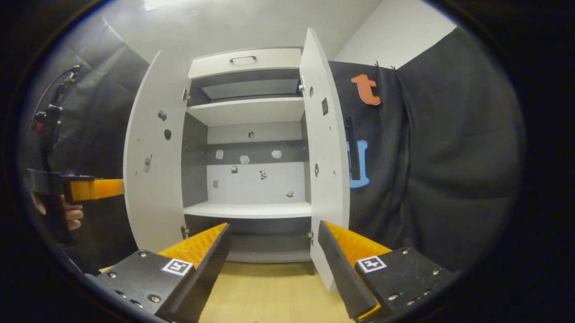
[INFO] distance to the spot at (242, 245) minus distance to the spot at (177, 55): 25.4 cm
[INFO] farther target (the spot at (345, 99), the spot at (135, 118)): the spot at (345, 99)
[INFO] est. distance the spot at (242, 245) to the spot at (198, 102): 78.4 cm
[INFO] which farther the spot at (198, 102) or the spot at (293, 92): the spot at (293, 92)
